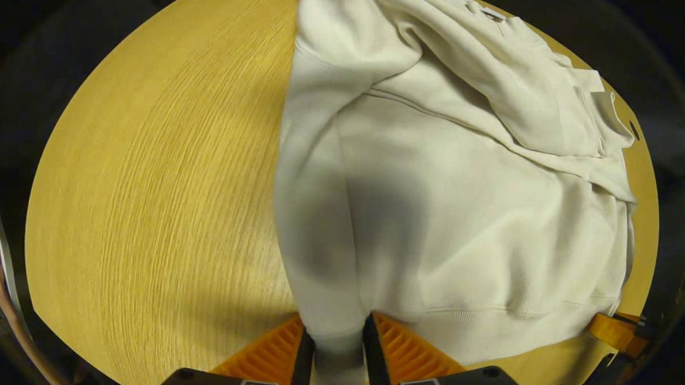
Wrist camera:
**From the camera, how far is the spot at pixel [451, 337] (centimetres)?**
14 cm.

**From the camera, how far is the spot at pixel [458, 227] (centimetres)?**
16 cm.

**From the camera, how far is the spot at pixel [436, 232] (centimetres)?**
16 cm.

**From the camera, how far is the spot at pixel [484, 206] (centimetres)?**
16 cm.

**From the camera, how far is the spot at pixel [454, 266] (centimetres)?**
15 cm.

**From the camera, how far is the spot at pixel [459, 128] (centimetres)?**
16 cm.

